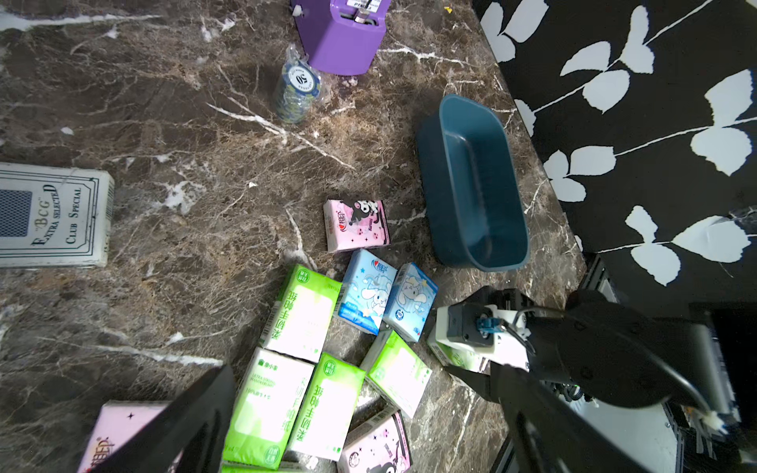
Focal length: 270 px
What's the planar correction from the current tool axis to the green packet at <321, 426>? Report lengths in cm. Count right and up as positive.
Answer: [-4.4, -16.3]
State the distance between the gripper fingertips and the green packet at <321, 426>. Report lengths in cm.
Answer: 18.4
